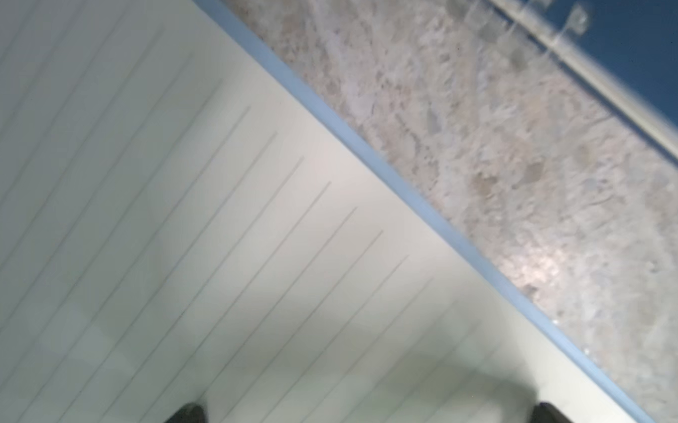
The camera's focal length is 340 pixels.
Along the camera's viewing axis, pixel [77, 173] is 3.8 in out.
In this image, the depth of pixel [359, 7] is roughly 3.4 in.
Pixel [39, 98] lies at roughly 3.7 in from the camera.
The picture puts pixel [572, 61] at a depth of 3.2 in.
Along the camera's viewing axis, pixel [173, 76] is 3.6 in out.
